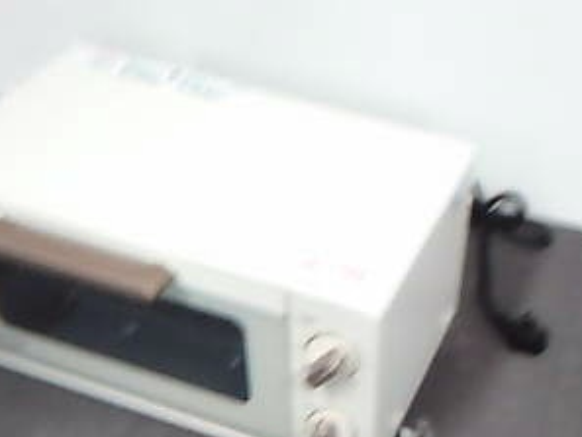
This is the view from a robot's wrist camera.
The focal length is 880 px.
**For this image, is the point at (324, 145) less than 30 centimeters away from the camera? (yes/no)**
No

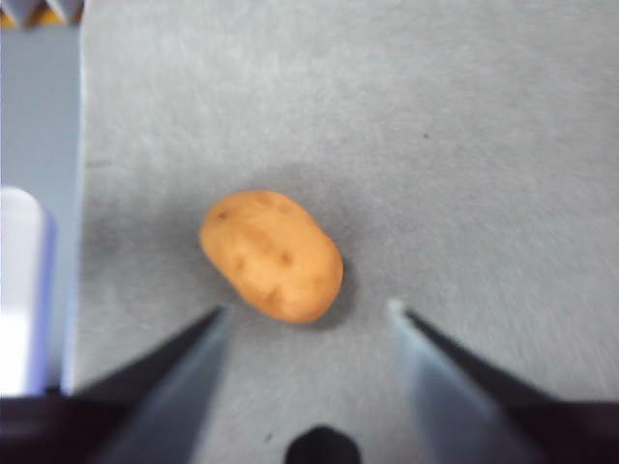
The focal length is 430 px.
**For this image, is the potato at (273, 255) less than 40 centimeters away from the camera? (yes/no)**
Yes

